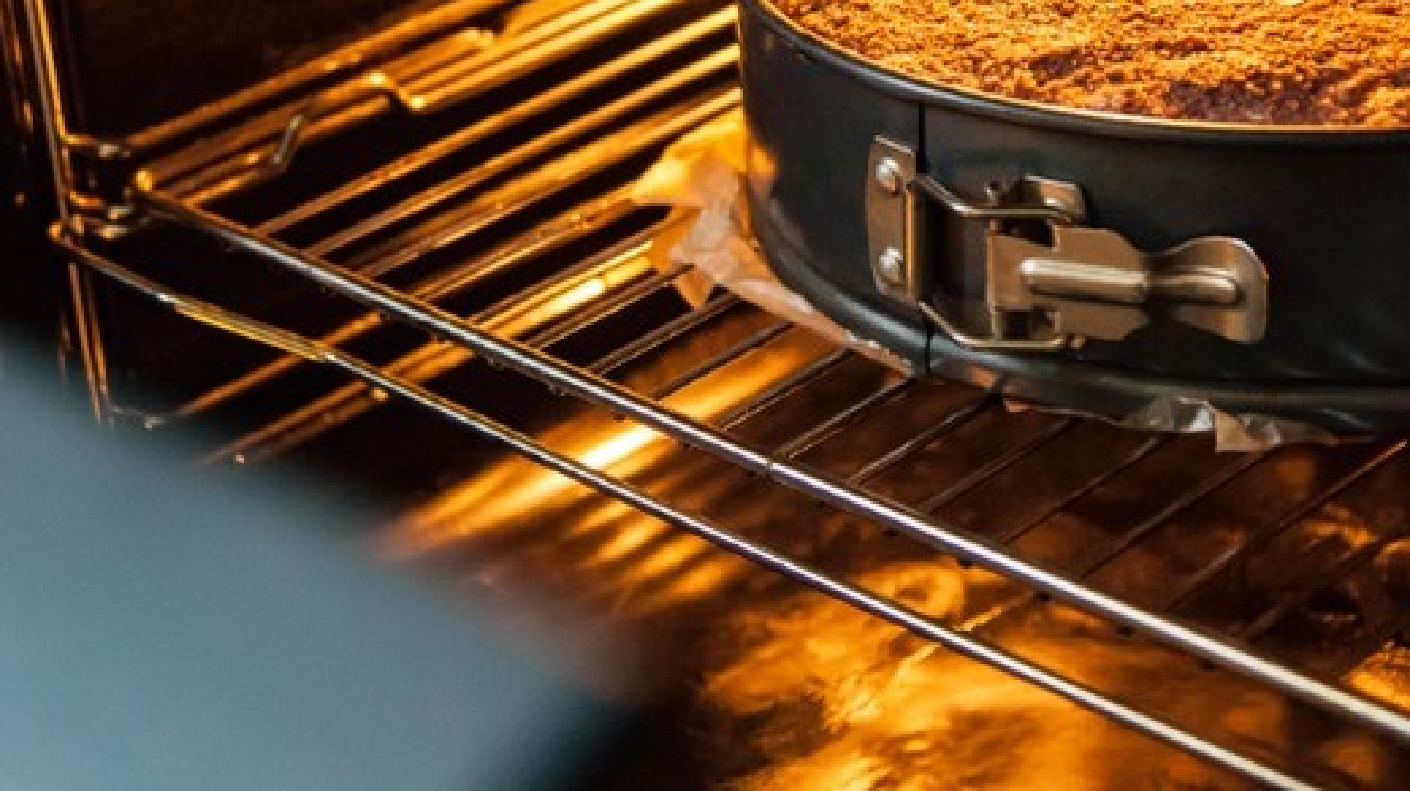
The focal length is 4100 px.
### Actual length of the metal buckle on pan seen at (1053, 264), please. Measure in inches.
3.4 in.

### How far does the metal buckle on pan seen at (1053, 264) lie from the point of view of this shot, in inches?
34.1 in.

